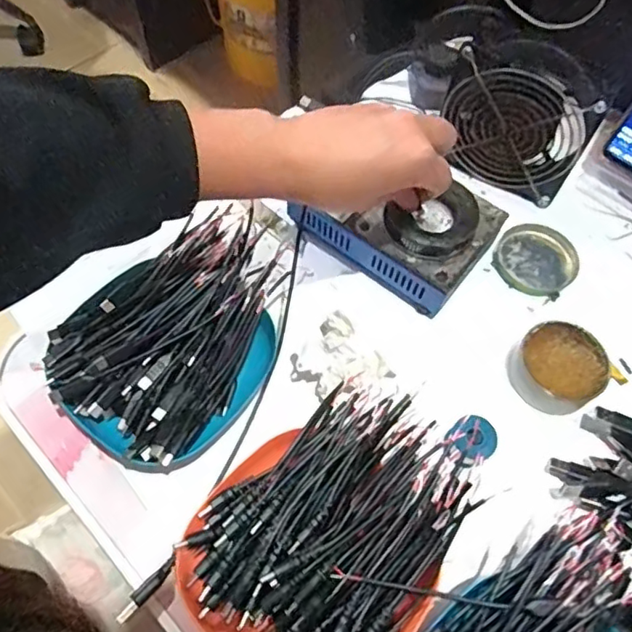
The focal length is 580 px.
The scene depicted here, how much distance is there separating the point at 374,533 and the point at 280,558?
0.058m

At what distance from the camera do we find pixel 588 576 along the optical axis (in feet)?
1.073

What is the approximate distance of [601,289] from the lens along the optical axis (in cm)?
47.4

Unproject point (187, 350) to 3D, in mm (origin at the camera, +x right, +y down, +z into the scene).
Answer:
(-89, 24, 402)

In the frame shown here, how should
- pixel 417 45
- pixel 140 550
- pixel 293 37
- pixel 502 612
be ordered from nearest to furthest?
pixel 502 612
pixel 140 550
pixel 417 45
pixel 293 37

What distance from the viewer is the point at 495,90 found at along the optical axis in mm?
455

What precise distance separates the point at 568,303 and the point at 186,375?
11.98 inches

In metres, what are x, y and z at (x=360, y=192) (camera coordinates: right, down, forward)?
(0.028, -0.076, 0.358)

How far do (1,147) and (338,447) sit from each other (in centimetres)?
24.7

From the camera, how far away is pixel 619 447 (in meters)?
0.406

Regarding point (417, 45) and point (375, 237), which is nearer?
point (375, 237)

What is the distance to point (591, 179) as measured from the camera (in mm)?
534

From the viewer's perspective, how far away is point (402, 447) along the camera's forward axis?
1.202ft

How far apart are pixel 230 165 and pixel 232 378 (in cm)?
15.2

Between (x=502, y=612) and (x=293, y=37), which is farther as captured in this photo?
(x=293, y=37)

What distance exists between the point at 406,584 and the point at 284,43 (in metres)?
0.794

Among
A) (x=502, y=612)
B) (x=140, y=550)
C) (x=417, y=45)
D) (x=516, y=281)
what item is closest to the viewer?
(x=502, y=612)

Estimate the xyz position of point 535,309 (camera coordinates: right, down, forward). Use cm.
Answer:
(17.6, -0.5, 46.6)

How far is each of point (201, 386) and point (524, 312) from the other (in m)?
0.260

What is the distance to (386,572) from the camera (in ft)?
1.103

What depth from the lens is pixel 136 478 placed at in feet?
1.287

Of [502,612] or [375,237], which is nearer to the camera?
[502,612]

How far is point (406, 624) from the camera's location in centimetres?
33.1
